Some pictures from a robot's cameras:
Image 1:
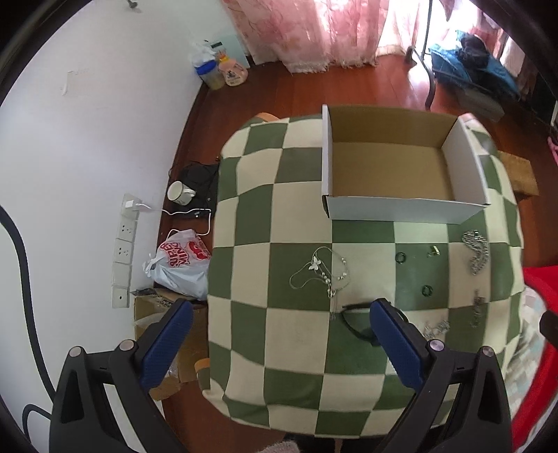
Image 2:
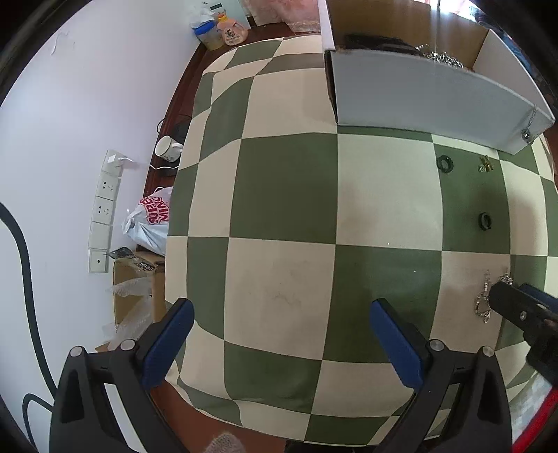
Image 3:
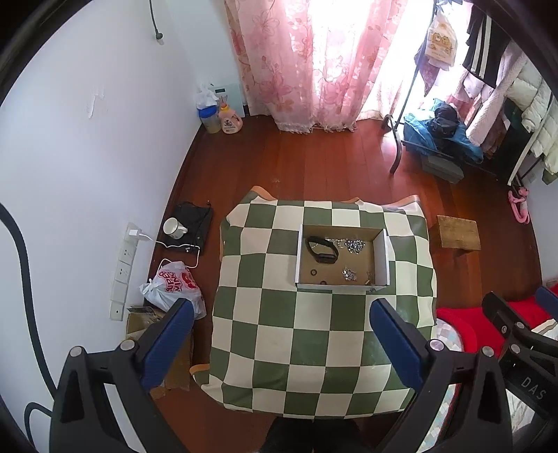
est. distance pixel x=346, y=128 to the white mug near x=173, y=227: 122.0 centimeters
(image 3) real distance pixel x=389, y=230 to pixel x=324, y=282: 23.2 centimeters
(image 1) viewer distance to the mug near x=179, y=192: 82.4 centimeters
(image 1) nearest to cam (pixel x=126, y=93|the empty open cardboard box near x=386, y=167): the empty open cardboard box near x=386, y=167
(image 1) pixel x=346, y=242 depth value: 23.9 centimeters
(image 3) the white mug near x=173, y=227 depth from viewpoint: 97.3 centimeters
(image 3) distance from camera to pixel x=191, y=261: 99.9 centimeters
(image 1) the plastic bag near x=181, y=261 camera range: 66.9 centimeters
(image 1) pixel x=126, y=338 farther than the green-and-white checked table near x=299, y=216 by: 35.2 centimeters
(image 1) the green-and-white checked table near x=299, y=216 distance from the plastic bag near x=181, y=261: 55.5 centimeters
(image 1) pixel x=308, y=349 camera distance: 22.5 centimeters
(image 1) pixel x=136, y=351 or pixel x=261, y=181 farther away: pixel x=261, y=181
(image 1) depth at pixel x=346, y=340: 21.6 centimeters
